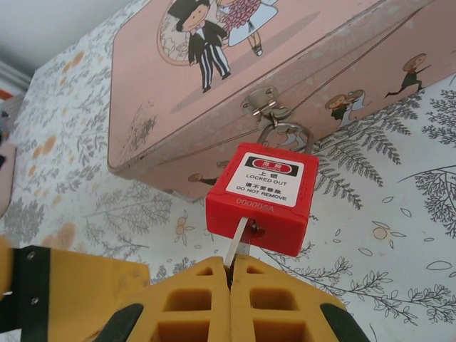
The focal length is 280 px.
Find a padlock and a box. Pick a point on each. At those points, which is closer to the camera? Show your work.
Padlock: pixel (265, 185), depth: about 11.1 cm
Box: pixel (333, 60), depth: about 14.9 cm
Compare the depths: 11.1 < 14.9
Closer: padlock
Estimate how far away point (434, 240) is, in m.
0.155
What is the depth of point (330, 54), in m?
0.144
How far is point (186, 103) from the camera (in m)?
0.181
